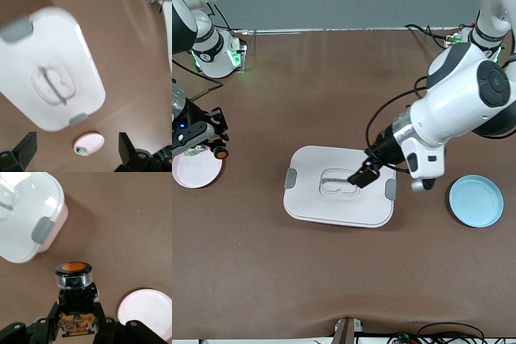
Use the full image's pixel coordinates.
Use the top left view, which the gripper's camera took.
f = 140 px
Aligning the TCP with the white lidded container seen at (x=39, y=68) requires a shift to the left.
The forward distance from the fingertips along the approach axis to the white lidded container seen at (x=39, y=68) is 0.172 metres.
